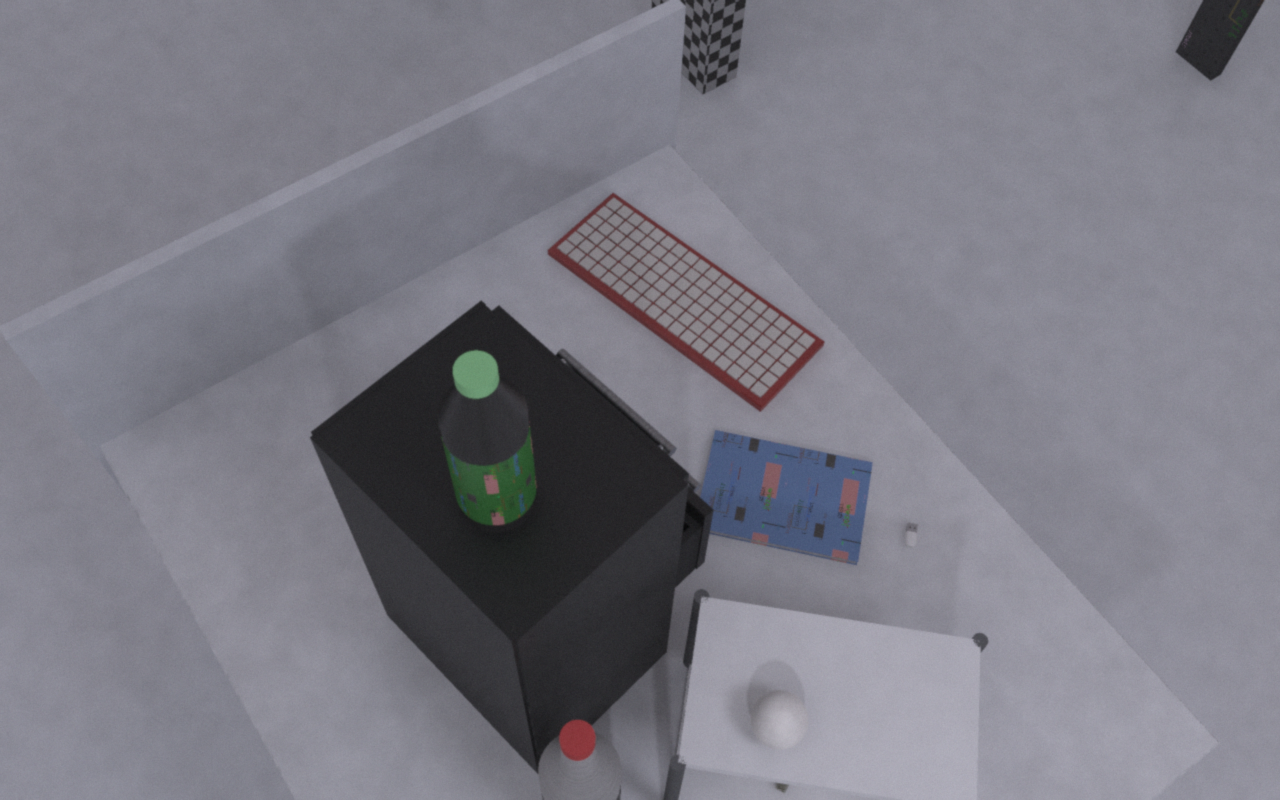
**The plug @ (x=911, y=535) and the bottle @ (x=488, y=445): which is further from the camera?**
The plug, by depth.

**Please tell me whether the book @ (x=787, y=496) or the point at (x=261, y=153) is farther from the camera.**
The farther one is the point at (x=261, y=153).

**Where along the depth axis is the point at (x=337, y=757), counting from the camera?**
About 1.33 meters.

